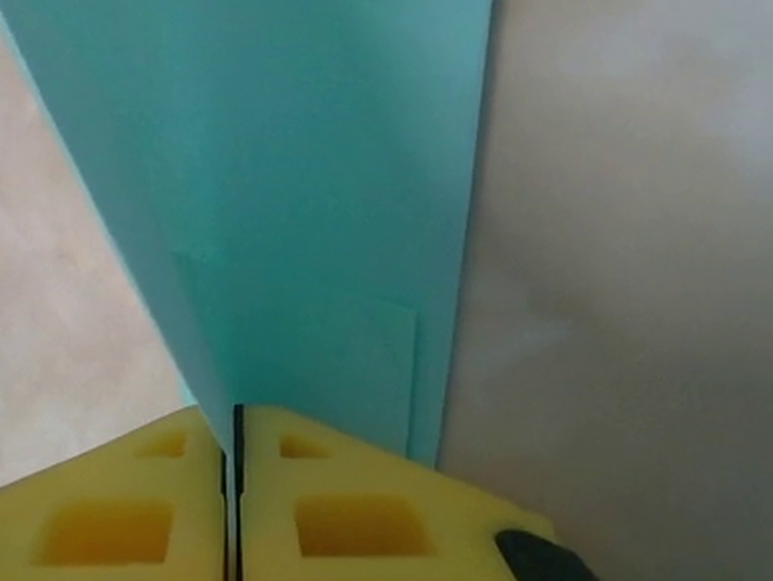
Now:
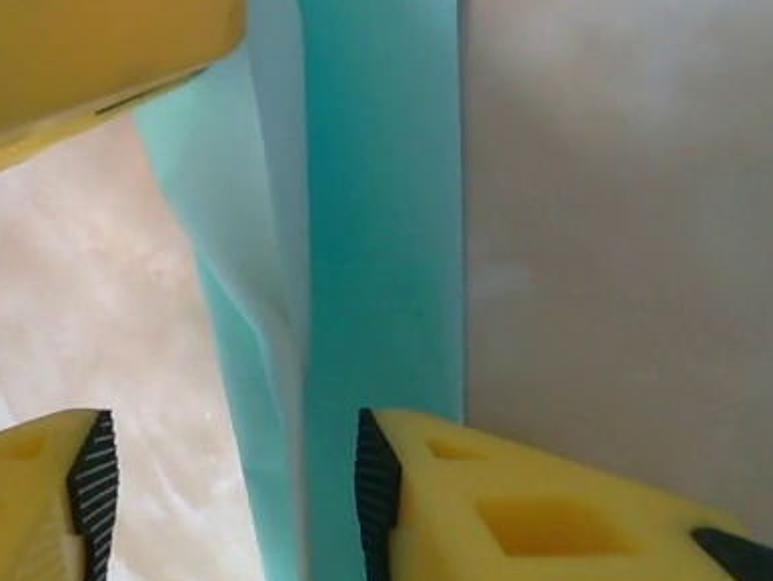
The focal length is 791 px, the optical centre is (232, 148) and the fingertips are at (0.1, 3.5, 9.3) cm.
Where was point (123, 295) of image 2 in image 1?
[83, 307]
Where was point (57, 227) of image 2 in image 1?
[18, 220]
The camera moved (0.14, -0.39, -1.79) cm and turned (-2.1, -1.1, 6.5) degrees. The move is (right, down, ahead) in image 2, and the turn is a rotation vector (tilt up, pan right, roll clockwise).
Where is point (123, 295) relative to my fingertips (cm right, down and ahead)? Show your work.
Match in image 1: (83, 307)
Lens distortion: small
Without the rotation = (83, 307) rotated by (2.1, 1.1, -6.5) degrees = (117, 291)
Shift in x = 117 - 123 = -6 px, too small to triangulate
Estimated depth ≈ 13.8 cm
Right of the camera = (x - centre x) · depth / focal length = (123 - 232) · 13.8 / 791 = -1.9 cm
Down from the camera = (y - centre y) · depth / focal length = (295 - 148) · 13.8 / 791 = 2.6 cm
From the fingertips = (right, down, depth) - fingertips = (-1.9, 2.6, 13.8) - (0.1, 3.5, 9.3) = (-2.0, -0.9, 4.5) cm
Between the fingers? no
